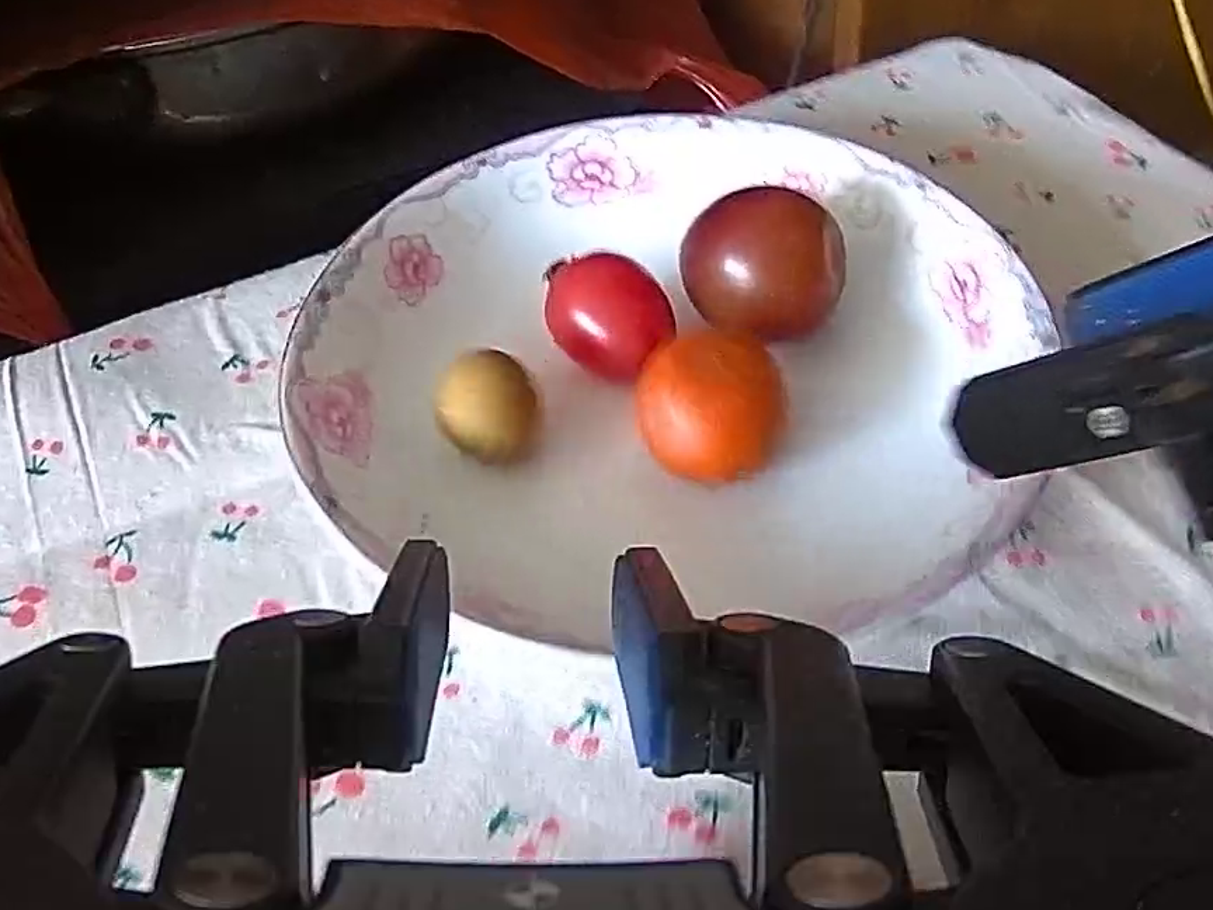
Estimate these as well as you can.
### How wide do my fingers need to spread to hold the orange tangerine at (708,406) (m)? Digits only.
0.035

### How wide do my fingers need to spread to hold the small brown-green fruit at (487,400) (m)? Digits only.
0.026

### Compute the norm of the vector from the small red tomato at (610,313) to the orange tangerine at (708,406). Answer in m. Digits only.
0.040

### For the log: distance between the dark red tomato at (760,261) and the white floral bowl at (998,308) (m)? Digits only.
0.063

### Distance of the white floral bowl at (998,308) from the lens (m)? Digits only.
0.244

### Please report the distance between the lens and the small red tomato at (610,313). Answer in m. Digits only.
0.258

